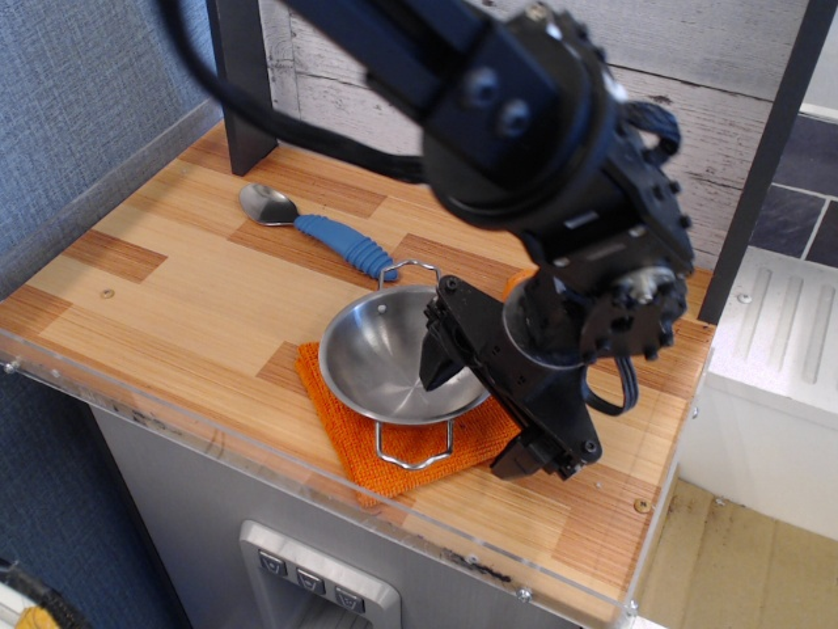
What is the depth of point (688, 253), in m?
0.23
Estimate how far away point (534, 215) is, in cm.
17.7
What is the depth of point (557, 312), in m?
0.27
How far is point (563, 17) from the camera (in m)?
0.20
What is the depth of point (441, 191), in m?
0.19
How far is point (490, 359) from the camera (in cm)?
33.4
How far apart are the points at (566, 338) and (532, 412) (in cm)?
6.0
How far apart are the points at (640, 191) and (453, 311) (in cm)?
15.4
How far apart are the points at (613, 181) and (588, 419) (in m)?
0.16
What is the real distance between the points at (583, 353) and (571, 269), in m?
0.06
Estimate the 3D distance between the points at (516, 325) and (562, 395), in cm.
5.7
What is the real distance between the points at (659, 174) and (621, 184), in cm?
3.2
